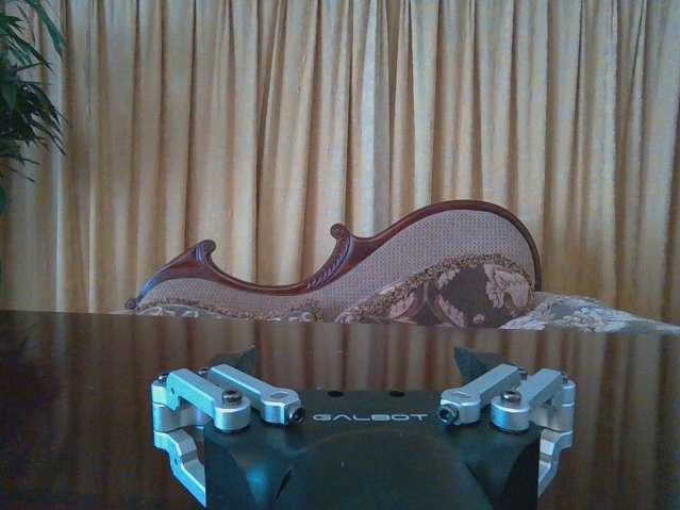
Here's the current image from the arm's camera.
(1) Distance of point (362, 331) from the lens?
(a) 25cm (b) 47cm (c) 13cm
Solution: b
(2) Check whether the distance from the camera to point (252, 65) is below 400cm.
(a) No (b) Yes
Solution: b
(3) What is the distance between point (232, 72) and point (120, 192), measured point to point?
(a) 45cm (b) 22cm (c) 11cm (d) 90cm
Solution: d
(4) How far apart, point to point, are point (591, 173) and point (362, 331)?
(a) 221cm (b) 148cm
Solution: a
